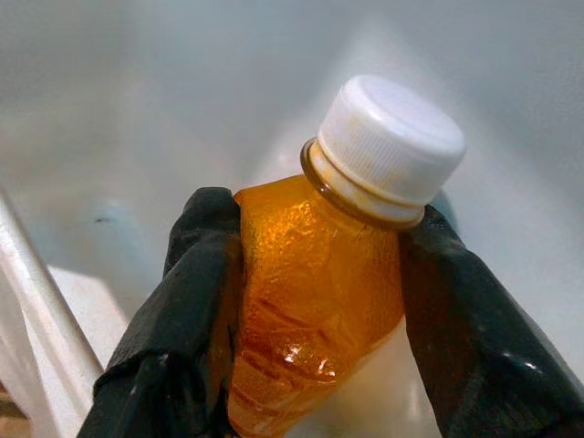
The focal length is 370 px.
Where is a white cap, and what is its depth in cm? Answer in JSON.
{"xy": [392, 148], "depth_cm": 6.8}
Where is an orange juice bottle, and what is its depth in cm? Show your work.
Location: (323, 287)
Opposite edges: (241, 230), (399, 290)
Span in pixels = √((399 - 241)² + (290 - 230)²) = 169 px
True span ≈ 4.0 cm
Distance from the camera = focal length × true span / span in pixels = 370 × 4.0 / 169 = 8.8 cm
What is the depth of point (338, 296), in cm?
8.2
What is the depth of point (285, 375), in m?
0.087
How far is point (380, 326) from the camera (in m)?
0.087
